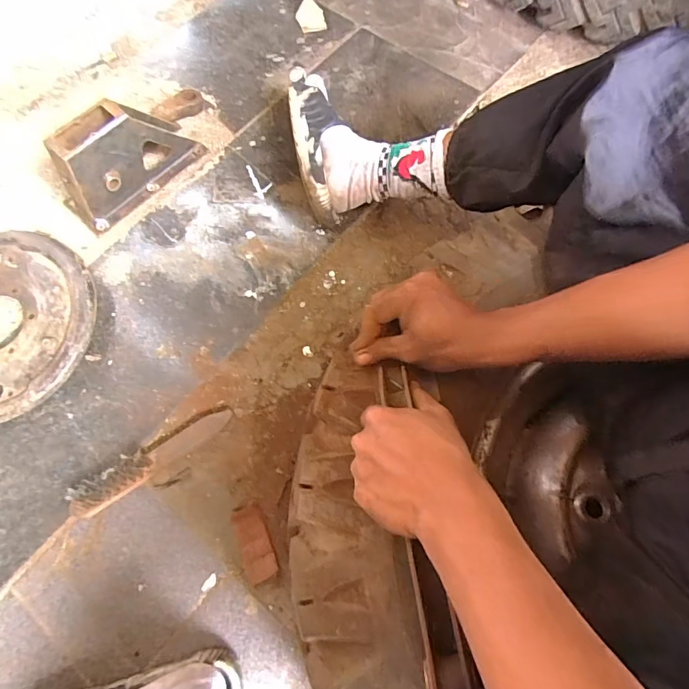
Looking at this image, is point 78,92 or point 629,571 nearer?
point 629,571

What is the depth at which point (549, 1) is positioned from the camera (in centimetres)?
79.8

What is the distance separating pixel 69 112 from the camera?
2.677 feet

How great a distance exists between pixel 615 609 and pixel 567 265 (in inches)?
12.28

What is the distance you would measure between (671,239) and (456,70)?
24.26 inches

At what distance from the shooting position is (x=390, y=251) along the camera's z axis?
0.74 m

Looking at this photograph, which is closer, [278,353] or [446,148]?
[446,148]

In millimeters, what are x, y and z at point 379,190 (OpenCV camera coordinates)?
(52, -230, 685)

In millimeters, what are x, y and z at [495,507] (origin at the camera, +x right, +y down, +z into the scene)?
(99, 106, 299)

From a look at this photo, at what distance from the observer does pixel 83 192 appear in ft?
2.23

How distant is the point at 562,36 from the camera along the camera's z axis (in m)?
0.84

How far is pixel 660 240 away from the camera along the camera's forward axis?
0.42 meters

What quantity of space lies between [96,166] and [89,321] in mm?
231

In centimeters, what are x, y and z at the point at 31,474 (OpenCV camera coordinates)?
(-41.5, 17.2, 60.7)

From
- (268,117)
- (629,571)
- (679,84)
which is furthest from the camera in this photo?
(268,117)

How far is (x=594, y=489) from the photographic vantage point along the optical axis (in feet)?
1.54

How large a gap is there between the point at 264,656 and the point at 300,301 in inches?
18.52

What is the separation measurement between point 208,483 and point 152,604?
152 millimetres

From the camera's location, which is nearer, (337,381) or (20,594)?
(337,381)

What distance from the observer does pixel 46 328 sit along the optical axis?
656mm

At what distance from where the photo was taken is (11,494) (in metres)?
0.60

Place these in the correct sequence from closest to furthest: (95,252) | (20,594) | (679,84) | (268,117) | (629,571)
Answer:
(629,571) < (679,84) < (20,594) < (95,252) < (268,117)

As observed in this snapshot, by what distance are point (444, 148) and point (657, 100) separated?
0.24m
